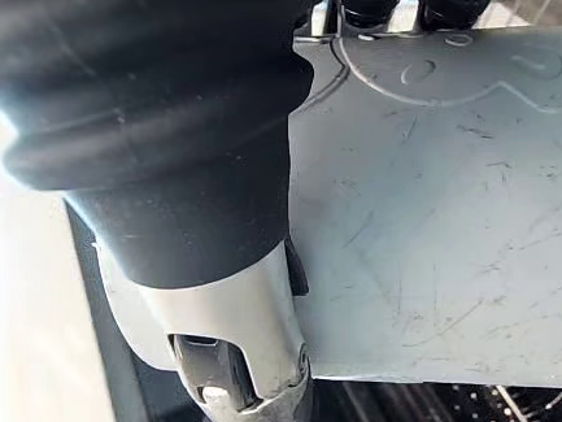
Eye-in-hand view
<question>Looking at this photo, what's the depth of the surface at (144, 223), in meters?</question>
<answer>Approximately 0.060 meters.</answer>
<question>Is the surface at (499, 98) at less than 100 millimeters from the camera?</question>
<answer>yep</answer>
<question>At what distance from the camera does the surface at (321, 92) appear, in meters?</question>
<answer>Close to 0.090 meters.</answer>
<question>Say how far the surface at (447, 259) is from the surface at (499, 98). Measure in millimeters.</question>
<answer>Around 37 millimeters, point to point.</answer>
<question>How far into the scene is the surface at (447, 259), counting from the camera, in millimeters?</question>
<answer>It's 78 millimeters away.</answer>
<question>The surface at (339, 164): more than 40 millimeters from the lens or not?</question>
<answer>yep</answer>
